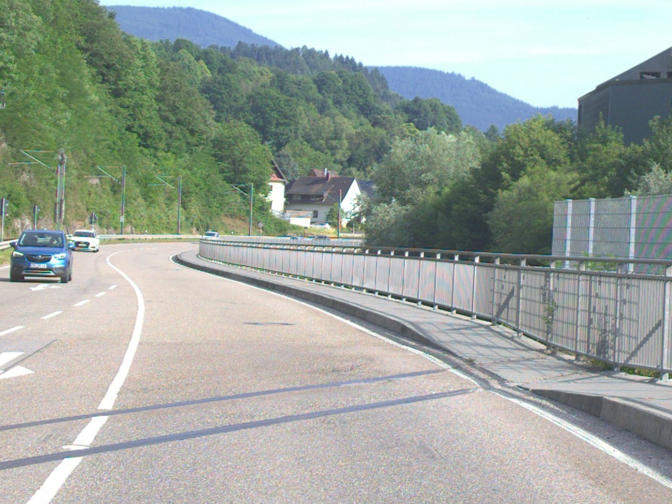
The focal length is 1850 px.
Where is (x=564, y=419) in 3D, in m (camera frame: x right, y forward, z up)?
(1.95, 15.76, -1.42)

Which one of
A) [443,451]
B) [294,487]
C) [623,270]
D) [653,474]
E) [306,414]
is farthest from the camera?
[623,270]

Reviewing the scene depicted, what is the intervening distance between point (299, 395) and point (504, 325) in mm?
12249

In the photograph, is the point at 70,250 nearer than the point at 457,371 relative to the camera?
No

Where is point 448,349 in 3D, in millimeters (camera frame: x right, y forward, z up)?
(1494, 24632, -1294)

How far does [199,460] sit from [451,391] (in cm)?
642

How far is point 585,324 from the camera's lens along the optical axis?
24.9 metres

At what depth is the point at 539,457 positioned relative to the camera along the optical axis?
42.9ft

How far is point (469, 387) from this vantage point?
19.4m

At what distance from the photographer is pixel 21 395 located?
17.2m

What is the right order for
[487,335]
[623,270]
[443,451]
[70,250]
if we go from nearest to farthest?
[443,451], [623,270], [487,335], [70,250]

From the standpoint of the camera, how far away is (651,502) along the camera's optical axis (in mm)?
11089

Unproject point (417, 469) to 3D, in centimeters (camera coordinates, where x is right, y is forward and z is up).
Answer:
(55, 1243, -146)

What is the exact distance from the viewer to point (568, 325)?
26131 mm

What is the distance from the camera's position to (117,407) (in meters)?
16.2

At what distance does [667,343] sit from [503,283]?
11.3 m

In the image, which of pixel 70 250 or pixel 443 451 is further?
pixel 70 250

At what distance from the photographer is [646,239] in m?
25.7

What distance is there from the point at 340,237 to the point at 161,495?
4587 cm

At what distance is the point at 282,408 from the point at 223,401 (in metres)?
0.67

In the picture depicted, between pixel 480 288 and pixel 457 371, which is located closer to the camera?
pixel 457 371

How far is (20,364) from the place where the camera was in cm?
2085

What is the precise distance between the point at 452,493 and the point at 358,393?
6.79 m
